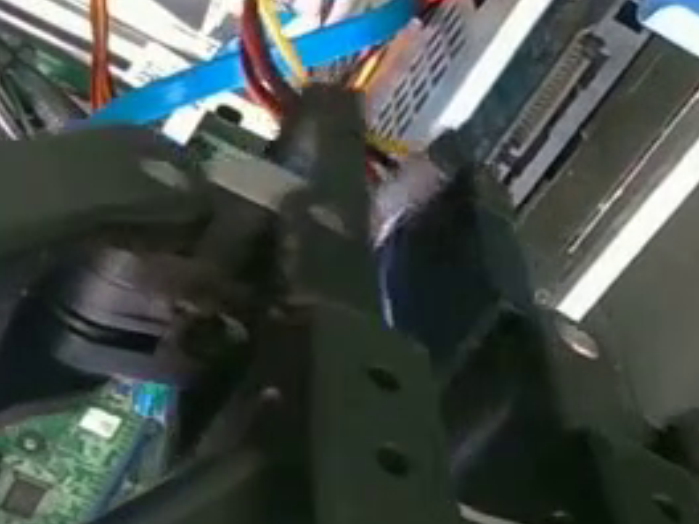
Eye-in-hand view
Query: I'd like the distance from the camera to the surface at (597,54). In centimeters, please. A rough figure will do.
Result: Estimated at 17 centimeters.
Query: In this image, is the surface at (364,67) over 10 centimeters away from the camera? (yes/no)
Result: yes
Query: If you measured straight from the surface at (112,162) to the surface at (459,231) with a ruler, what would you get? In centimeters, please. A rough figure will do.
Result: Around 5 centimeters, point to point.
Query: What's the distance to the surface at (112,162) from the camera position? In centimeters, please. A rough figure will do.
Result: Its depth is about 11 centimeters.
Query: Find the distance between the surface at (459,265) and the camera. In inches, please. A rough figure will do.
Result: 5 inches.
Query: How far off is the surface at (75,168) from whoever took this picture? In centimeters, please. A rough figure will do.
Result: The depth is 10 centimeters.
